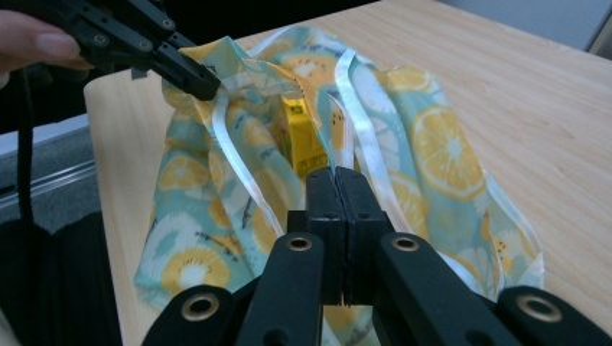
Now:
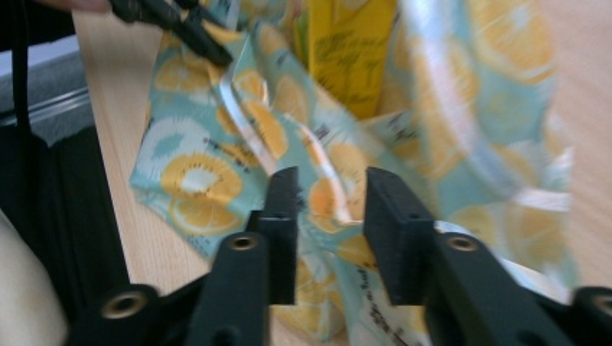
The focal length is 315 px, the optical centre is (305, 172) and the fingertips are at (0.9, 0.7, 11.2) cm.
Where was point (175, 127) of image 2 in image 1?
[172, 223]
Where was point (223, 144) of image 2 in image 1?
[213, 236]
